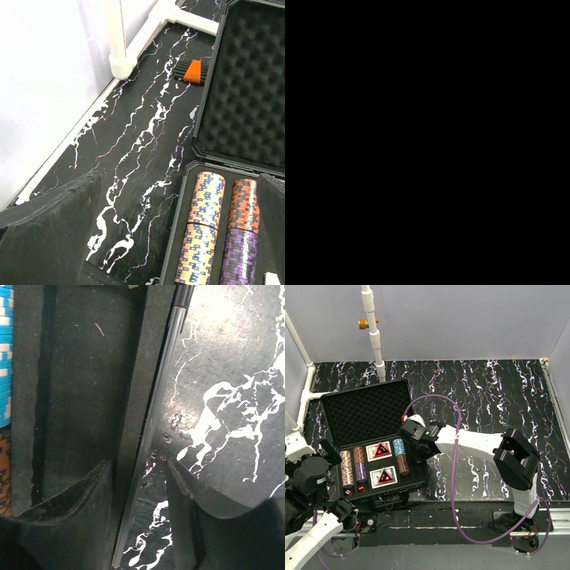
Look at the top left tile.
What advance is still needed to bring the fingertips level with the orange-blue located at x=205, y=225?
4.8 cm.

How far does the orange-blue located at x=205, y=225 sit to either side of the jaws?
Right 3.0 cm.

